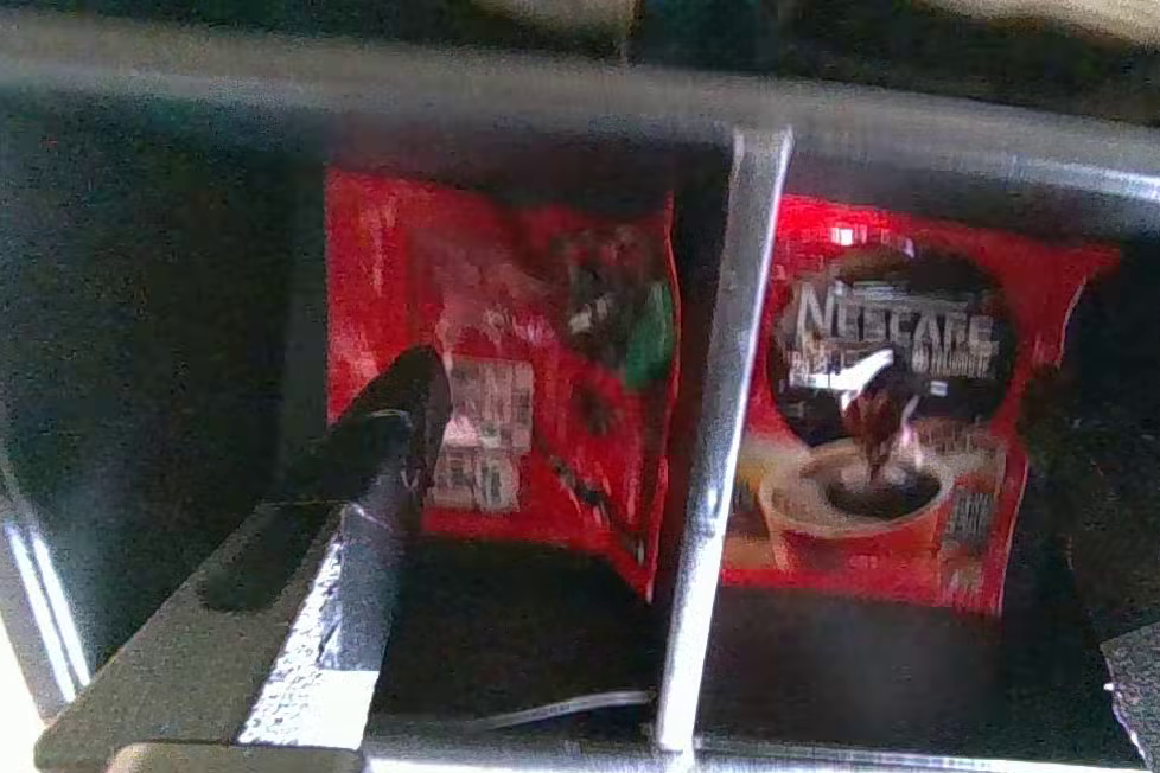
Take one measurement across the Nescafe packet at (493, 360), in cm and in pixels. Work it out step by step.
Physical size ≈ 6.0 cm
Endpoints: (476, 538), (509, 207)
Size in pixels = √((509 − 476)² + (538 − 207)²) = 333 px
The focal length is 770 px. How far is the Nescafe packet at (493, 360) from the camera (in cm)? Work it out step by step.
Depth = focal length × physical size ÷ size in pixels = 770 × 6.0 ÷ 333 = 13.9 cm
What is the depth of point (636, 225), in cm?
12.5
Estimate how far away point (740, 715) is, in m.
0.11
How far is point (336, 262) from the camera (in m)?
0.13
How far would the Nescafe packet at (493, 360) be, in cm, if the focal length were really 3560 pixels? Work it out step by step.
Depth = focal length × physical size ÷ size in pixels = 3560 × 6.0 ÷ 333 = 64.1 cm
